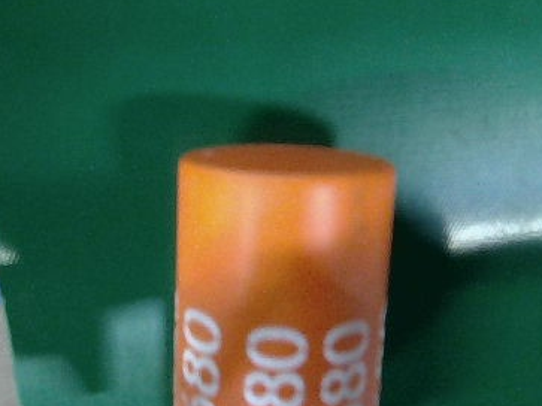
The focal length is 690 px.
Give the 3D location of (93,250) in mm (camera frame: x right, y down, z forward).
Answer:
(-43, 11, 165)

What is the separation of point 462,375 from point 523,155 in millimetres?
59

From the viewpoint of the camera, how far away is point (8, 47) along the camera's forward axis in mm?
155

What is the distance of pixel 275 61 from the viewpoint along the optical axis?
162mm

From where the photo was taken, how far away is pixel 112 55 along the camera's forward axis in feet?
0.52

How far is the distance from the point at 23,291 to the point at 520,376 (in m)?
0.13

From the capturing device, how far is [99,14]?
0.16 meters

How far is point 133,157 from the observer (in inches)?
6.47

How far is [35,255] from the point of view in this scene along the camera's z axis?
163 mm

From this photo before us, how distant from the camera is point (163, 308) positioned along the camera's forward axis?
0.557 feet

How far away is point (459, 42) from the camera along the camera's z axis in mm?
166

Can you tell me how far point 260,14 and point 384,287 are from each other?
6.8cm

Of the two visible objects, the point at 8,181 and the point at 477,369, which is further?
the point at 477,369

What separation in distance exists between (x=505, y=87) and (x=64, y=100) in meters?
0.11

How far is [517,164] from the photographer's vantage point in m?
0.17

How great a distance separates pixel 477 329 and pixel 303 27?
0.09 metres

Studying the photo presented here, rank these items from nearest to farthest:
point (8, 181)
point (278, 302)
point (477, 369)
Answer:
point (278, 302) → point (8, 181) → point (477, 369)

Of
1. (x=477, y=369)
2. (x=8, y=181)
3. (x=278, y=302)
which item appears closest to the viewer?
(x=278, y=302)

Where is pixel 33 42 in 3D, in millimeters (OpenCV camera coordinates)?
(-54, -37, 156)

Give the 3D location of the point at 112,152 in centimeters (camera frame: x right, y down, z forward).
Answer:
(-3.8, -1.2, 16.4)

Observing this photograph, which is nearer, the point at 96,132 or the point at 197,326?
the point at 197,326

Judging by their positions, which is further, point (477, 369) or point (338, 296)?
point (477, 369)
